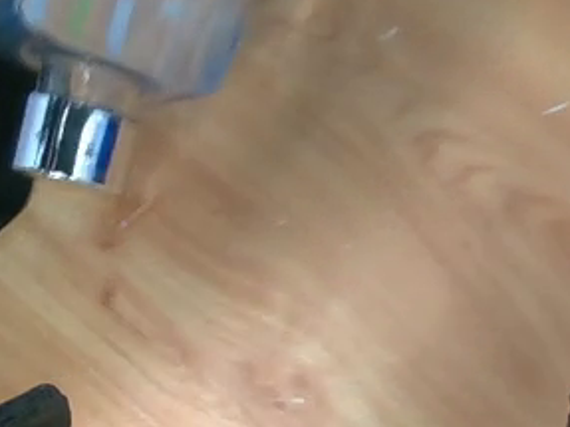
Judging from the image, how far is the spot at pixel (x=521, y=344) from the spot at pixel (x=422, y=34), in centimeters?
approx. 11.4 centimetres
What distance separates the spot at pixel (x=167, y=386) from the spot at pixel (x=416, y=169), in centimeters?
approx. 11.7 centimetres
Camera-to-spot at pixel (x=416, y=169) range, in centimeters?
approx. 29.8 centimetres
